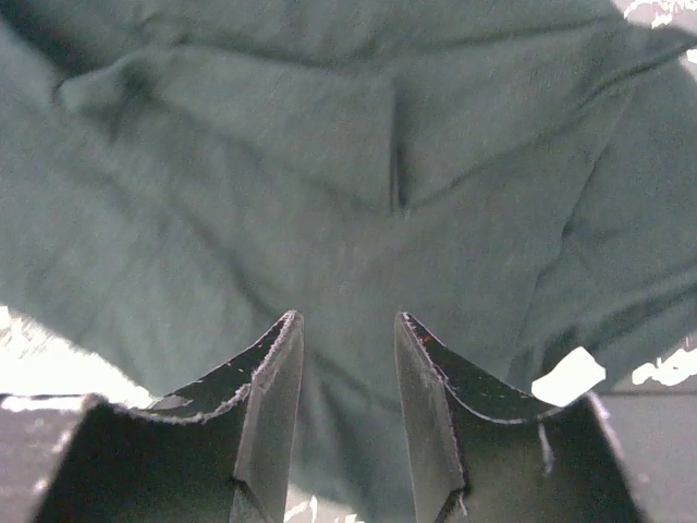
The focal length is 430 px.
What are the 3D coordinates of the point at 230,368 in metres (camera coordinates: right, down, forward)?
(-0.027, 0.023, 0.095)

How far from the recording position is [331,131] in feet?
0.589

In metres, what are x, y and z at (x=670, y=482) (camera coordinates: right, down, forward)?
(0.023, 0.015, 0.030)

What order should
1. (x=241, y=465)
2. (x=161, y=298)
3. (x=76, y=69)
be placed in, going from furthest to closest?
(x=161, y=298) → (x=76, y=69) → (x=241, y=465)

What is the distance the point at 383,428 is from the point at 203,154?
0.538ft

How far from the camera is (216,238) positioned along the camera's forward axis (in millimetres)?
189

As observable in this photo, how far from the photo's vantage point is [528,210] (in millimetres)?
197

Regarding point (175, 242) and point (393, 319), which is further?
point (393, 319)

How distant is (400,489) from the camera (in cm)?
24.4

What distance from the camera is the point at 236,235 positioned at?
190 millimetres

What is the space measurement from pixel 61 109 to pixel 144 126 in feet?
0.105

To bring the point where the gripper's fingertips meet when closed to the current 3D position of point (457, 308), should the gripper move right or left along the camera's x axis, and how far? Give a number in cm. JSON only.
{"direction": "right", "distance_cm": 5.3}

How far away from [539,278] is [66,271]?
0.220 meters

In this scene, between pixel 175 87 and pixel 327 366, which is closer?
pixel 175 87

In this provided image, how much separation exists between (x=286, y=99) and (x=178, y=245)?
0.079m

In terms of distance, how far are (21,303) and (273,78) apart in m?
0.152

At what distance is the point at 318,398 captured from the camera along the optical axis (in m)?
0.219

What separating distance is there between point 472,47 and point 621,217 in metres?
0.108

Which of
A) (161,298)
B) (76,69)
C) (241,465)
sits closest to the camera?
(241,465)

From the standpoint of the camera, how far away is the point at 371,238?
0.641ft

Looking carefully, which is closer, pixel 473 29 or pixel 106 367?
pixel 473 29

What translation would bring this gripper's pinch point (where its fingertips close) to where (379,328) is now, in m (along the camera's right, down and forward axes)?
(0.015, 0.011, 0.060)

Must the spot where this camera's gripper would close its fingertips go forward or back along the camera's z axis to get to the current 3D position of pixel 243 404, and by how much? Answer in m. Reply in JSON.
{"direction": "back", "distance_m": 0.076}

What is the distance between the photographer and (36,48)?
0.528 ft

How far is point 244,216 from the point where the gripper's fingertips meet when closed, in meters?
0.072

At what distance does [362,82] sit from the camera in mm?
174

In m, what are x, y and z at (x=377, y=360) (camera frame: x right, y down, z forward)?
(0.012, 0.047, 0.215)
